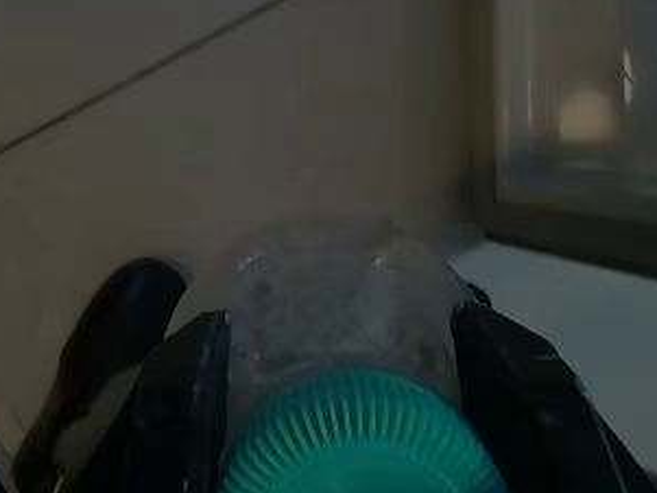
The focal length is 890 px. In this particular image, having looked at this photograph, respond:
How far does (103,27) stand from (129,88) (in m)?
0.05

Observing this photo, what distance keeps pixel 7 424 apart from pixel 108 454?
63.9cm

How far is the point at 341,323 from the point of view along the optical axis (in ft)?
0.34

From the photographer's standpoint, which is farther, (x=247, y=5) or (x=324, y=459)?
(x=247, y=5)

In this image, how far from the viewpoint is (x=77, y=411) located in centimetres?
66.5

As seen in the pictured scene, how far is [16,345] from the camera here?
656 millimetres

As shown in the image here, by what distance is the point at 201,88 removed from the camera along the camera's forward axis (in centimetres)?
66.8

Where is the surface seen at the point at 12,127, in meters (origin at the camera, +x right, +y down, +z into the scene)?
(-0.229, -0.086, 0.633)

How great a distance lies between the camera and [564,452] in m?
0.08

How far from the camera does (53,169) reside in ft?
2.12

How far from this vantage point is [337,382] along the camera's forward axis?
0.255 feet

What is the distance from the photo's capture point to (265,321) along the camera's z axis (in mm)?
107

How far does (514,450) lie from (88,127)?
0.61m

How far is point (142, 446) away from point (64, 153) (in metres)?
0.60

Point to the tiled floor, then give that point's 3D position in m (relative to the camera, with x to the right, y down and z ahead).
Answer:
[199,59], at (-0.098, -0.140, 0.665)

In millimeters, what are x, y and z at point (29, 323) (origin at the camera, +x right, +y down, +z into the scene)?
(-225, 58, 656)

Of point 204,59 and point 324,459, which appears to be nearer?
point 324,459

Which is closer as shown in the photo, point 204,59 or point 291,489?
point 291,489
